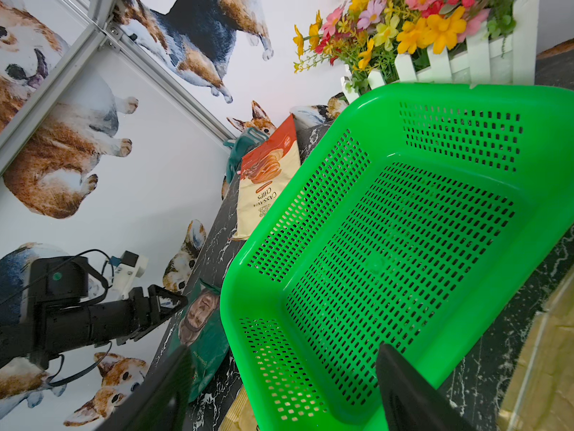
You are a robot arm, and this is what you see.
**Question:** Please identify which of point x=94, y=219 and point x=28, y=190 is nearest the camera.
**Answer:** The nearer one is point x=28, y=190.

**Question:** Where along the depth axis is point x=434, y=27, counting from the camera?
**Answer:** Point x=434, y=27 sits about 23.3 cm away.

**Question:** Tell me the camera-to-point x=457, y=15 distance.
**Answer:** I'd estimate 22.3 cm.

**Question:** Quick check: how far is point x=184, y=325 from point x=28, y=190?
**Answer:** Close to 39.9 cm.

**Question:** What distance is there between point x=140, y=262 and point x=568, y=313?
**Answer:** 59.0 cm or so.

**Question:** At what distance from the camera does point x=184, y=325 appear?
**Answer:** 49.8 cm or so.

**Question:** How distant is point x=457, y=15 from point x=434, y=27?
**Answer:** ~1.7 cm

